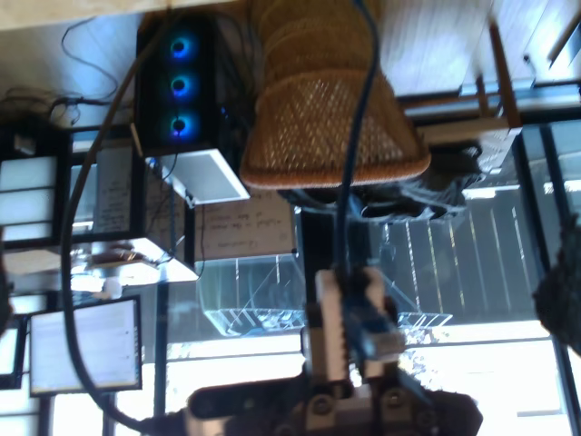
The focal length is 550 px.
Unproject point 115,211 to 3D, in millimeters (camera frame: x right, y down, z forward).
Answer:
(-744, -45, 2393)

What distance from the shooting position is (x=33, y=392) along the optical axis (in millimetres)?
1989

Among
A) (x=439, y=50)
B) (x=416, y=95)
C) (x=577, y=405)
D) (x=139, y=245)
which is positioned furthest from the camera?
(x=577, y=405)

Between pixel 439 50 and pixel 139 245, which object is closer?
pixel 139 245

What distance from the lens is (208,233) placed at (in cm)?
245.2

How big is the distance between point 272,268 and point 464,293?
0.96 m

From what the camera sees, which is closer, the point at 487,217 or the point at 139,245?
the point at 139,245

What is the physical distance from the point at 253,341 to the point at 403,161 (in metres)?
1.67

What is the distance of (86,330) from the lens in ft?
6.34

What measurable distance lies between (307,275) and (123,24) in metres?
1.18

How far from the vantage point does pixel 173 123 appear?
1703 mm

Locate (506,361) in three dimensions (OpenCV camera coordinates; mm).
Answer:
(1088, 696, 2784)

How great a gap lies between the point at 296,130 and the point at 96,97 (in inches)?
48.43

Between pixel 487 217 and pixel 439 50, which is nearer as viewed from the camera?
pixel 439 50

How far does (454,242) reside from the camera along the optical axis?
9.112 feet

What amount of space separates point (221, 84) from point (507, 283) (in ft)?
5.80

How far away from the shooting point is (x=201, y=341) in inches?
109.48

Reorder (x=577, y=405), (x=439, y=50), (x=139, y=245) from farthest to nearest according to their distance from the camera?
(x=577, y=405)
(x=439, y=50)
(x=139, y=245)

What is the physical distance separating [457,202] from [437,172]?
0.16 m

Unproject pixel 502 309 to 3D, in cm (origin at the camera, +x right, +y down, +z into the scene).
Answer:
(104.5, 42.7, 271.6)

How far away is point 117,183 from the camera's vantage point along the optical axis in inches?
95.42

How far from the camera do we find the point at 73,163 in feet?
8.36

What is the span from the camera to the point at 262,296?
9.275ft
